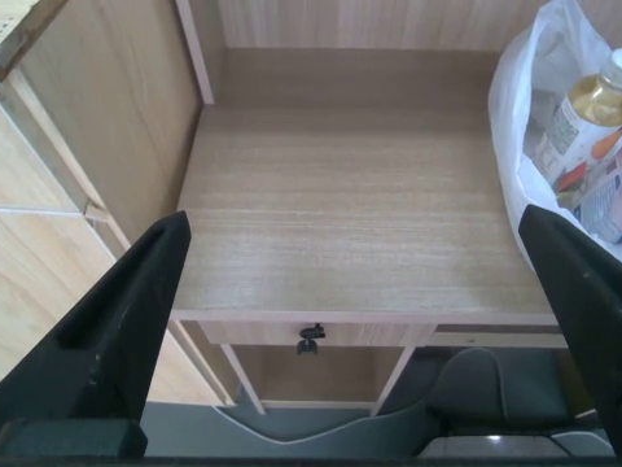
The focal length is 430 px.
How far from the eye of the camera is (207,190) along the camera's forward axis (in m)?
0.531

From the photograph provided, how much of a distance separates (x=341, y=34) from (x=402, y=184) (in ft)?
0.996

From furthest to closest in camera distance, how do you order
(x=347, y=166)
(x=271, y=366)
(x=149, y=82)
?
(x=271, y=366), (x=347, y=166), (x=149, y=82)

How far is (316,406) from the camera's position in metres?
1.023

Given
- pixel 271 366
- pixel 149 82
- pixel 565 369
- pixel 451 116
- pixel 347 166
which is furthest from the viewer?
pixel 565 369

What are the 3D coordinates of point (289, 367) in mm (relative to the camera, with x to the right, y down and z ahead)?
(-50, 315, 988)

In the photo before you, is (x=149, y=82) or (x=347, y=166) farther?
(x=347, y=166)

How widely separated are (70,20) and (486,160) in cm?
48.9

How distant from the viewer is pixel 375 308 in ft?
1.442

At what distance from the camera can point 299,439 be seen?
101.0 centimetres

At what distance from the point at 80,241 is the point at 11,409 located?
1.273ft

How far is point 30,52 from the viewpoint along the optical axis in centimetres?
28.7

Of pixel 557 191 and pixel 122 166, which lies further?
pixel 557 191

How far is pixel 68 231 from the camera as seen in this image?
400mm

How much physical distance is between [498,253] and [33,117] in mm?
463

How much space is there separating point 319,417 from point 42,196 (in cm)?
87.0

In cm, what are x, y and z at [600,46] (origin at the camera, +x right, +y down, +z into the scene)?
(34.7, -22.4, 50.5)

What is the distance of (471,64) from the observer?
692 millimetres

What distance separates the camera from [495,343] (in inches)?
22.41

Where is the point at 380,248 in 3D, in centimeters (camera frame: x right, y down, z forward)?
(7.9, 1.8, 48.3)

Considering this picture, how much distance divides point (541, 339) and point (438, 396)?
58.7cm

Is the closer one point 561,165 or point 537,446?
point 561,165

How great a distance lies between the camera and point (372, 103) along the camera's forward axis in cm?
63.2
